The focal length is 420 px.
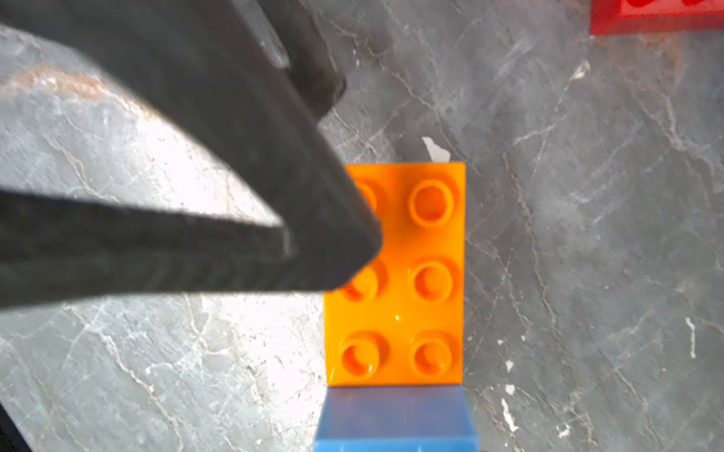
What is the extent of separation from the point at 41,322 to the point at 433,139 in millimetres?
157

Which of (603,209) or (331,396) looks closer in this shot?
(331,396)

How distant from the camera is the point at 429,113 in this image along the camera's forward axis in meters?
0.143

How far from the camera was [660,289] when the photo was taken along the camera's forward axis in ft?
0.474

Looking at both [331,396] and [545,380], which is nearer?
[331,396]

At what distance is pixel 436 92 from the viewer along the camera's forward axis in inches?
5.57

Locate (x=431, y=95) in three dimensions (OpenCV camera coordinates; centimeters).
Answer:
(2.4, -4.1, 14.2)

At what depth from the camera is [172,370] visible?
16.2 cm

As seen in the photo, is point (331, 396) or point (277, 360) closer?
point (331, 396)

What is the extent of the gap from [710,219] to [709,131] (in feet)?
0.095

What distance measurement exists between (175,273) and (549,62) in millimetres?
131

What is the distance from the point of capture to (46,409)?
0.551 ft

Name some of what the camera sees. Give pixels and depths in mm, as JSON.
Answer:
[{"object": "blue brick", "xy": [394, 422], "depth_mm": 82}, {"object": "orange brick", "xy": [400, 283], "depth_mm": 91}]

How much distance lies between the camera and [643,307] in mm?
146

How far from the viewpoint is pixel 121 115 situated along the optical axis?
5.92 inches

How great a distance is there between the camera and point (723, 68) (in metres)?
0.133

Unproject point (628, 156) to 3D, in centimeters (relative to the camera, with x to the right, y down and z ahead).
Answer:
(9.4, -2.2, 13.9)

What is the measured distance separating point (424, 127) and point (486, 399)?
0.098m
